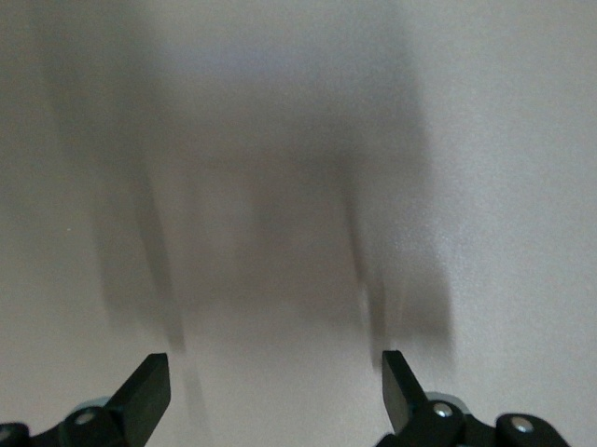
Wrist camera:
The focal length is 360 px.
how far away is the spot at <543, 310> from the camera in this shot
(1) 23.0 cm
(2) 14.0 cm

2

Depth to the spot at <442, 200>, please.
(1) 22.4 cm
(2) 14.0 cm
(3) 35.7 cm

2

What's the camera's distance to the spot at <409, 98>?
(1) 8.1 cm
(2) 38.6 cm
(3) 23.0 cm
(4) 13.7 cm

4

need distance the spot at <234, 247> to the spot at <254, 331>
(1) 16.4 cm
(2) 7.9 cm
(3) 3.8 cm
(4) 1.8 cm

3

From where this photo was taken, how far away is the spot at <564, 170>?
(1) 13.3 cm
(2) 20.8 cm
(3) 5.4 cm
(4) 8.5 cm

1

